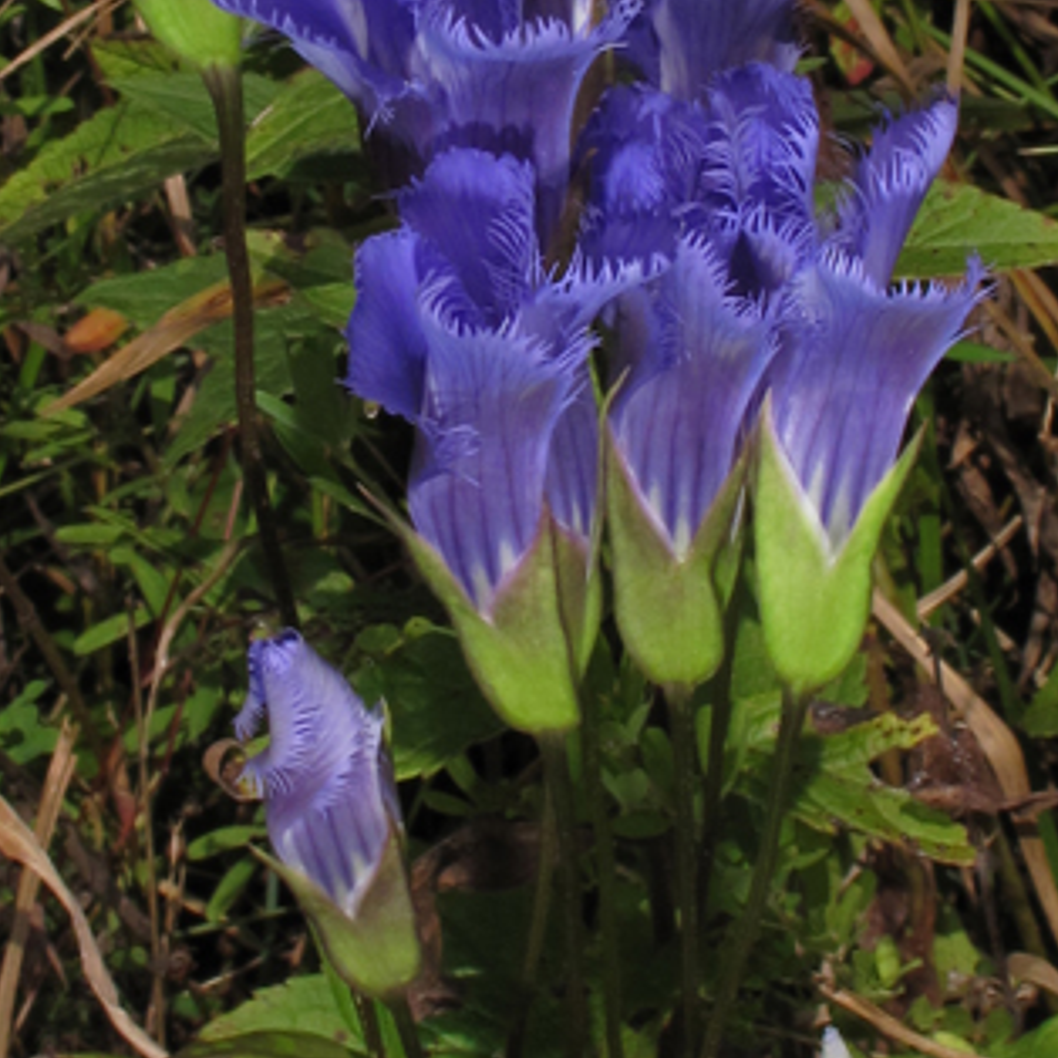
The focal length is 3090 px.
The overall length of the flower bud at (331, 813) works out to 2.7 cm.
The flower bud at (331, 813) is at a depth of 21.8 cm.
